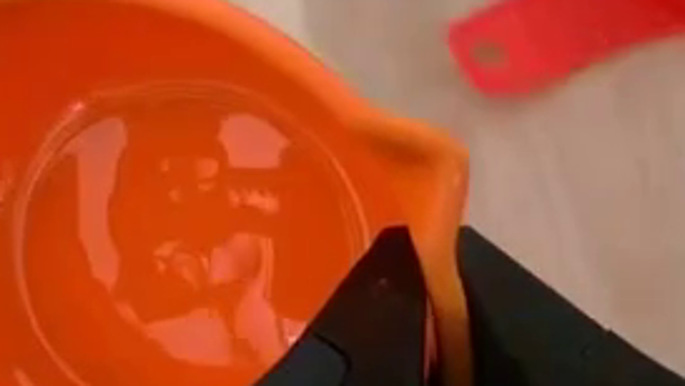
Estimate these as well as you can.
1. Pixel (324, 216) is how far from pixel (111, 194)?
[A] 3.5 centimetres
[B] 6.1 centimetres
A
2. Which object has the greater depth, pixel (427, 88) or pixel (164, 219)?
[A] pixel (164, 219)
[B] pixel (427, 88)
B
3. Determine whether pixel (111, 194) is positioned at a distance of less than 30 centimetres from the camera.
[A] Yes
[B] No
A
